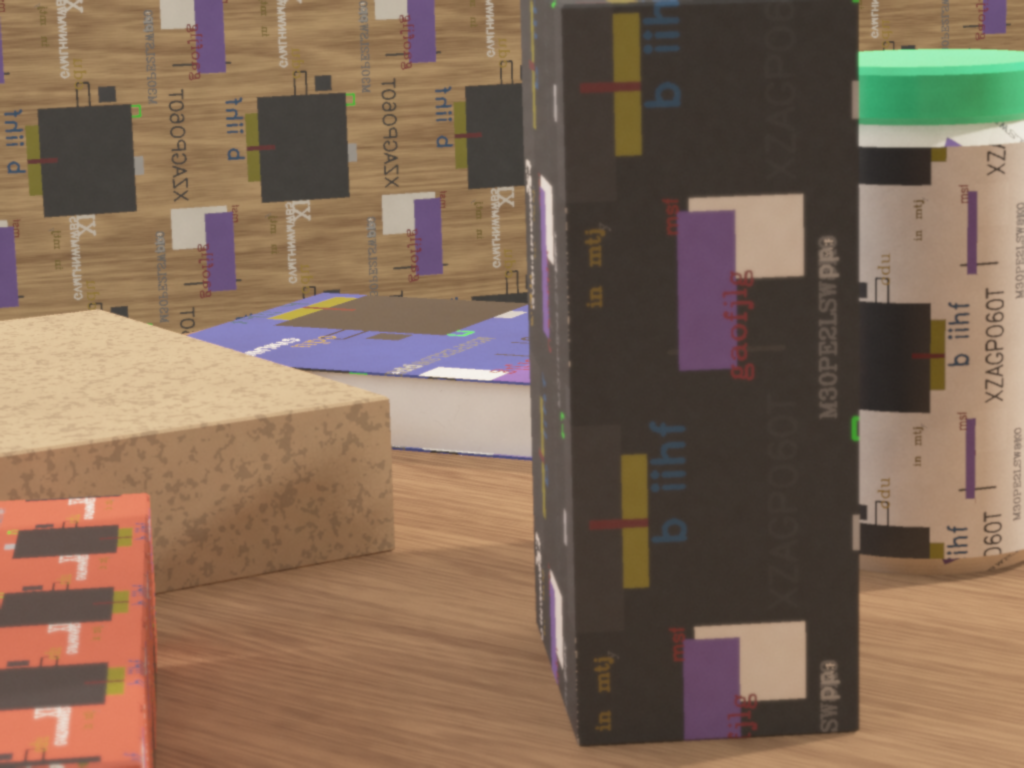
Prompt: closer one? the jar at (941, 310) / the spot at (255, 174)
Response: jar at (941, 310)

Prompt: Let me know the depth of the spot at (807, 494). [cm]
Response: 55.1

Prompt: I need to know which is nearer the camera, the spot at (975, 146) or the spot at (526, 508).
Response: spot at (975, 146)

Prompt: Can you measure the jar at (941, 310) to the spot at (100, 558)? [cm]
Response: 22.9

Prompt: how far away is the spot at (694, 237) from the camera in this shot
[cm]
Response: 53.8

